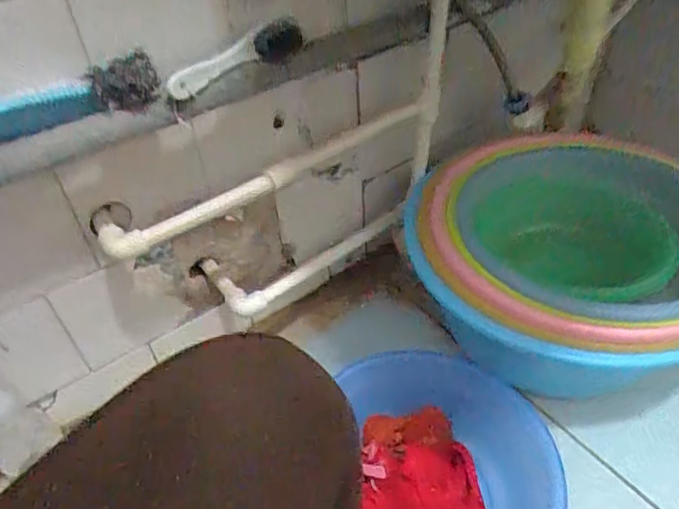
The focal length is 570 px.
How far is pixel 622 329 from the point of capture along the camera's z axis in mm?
588

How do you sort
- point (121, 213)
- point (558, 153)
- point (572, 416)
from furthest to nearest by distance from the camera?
point (558, 153), point (572, 416), point (121, 213)

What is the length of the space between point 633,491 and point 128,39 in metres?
0.773

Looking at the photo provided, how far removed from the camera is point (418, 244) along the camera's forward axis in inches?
32.25

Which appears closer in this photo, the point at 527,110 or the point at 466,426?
the point at 466,426

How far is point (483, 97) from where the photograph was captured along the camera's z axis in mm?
819

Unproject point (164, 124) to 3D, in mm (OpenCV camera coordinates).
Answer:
(-174, -130, 576)

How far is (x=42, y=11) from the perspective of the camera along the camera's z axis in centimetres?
50.5

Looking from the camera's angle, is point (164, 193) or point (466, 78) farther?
point (466, 78)

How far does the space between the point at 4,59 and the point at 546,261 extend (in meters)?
0.773

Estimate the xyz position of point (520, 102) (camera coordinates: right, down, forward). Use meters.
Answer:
(0.272, -0.229, 0.839)

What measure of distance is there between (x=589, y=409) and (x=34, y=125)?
2.442ft

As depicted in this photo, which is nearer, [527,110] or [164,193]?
[164,193]

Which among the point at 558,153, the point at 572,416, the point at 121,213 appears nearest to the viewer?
the point at 121,213

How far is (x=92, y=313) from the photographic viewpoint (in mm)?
697

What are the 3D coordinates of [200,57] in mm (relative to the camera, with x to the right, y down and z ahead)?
(-124, -177, 515)

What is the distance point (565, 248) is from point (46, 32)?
767 mm

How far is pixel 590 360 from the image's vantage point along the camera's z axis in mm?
618

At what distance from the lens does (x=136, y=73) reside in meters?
0.556

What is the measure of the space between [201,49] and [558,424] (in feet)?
1.986

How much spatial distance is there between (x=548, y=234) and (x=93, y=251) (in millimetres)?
654

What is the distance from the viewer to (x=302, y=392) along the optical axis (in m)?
0.318

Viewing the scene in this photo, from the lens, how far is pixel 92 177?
2.013ft
